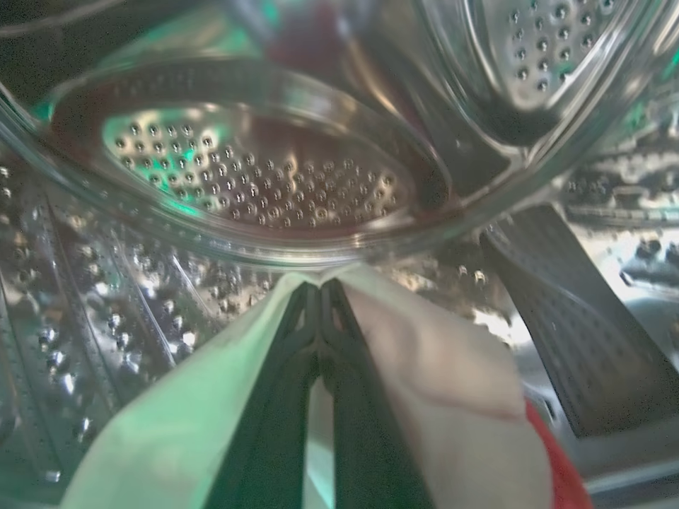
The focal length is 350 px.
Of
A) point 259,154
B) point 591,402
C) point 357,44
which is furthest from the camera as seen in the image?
point 259,154

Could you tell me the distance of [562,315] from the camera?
0.693 feet

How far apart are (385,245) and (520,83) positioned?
0.567 ft

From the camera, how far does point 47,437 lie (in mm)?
179

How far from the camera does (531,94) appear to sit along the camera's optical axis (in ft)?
0.855

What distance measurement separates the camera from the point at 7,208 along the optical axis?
220 millimetres

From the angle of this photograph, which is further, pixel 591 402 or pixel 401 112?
pixel 401 112

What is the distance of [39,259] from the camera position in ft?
0.735

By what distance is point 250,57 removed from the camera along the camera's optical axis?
0.801 feet

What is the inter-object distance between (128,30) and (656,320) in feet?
1.228

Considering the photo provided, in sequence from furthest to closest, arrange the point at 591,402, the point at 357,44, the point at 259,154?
the point at 259,154 → the point at 357,44 → the point at 591,402

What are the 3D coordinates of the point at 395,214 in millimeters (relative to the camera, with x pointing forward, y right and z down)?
(336, 54, -38)

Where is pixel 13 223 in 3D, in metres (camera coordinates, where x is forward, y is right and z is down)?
(0.220, -0.221, -0.021)

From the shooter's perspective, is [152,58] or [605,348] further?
[152,58]

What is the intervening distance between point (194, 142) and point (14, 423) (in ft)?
0.747

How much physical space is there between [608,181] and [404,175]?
0.492 ft

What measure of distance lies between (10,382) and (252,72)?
0.250m

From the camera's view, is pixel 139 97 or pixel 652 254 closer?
pixel 652 254

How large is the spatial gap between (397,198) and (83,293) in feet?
0.873

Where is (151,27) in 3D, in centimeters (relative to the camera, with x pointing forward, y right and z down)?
(22.5, -13.0, -15.6)

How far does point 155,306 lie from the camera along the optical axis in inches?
10.43

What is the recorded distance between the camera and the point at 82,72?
0.800 ft

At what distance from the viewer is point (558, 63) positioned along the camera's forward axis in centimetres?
24.8
